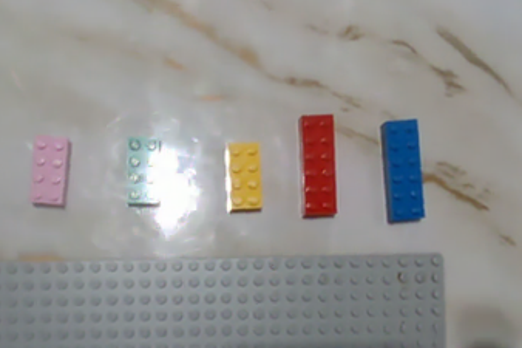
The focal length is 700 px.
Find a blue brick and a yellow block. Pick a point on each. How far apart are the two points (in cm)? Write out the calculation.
Blue brick: at (399, 130), depth ≈ 33.9 cm
Yellow block: at (244, 180), depth ≈ 33.8 cm
Gap in the image plane ≈ 7.9 cm
Depth gap = 33.9 - 33.8 = 0.1 cm
Total distance = sqrt(gap in the image plane^2 + depth gap^2) = sqrt(7.9^2 + 0.1^2) = 7.9 cm
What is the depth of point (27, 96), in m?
0.343
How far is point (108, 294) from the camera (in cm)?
33.9
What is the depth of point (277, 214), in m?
0.345
